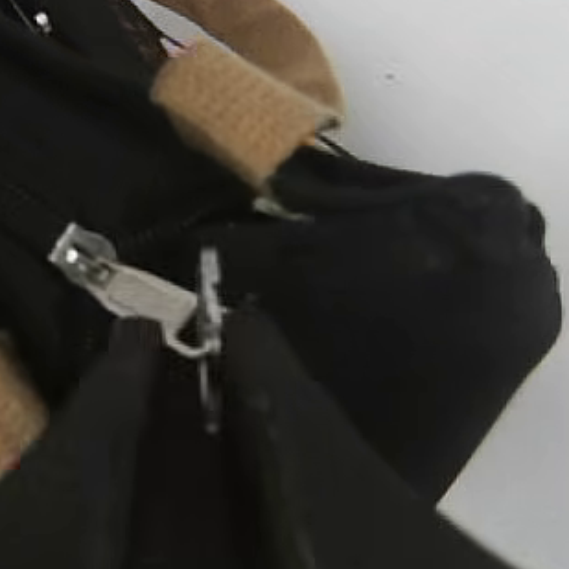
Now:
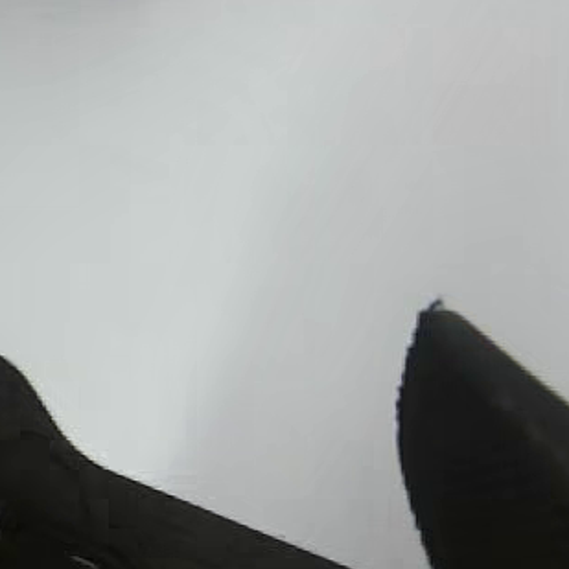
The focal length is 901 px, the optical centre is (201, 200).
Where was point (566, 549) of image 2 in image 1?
on the gripper
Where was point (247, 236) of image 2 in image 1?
out of view
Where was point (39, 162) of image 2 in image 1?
out of view
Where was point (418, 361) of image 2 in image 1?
on the gripper
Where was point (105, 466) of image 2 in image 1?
out of view
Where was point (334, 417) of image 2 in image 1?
out of view
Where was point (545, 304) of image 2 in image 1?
out of view
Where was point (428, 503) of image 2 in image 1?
on the gripper
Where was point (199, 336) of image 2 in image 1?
out of view
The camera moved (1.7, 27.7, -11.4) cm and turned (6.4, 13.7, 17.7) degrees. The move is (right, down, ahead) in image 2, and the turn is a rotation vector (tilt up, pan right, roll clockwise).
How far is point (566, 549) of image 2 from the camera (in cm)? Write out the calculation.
In image 1: it moves with the camera, so can't triangulate
Depth by eye: about 7.5 cm
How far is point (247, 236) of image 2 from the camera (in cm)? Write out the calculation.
In image 1: out of view, so can't triangulate
Depth by eye: about 35.1 cm
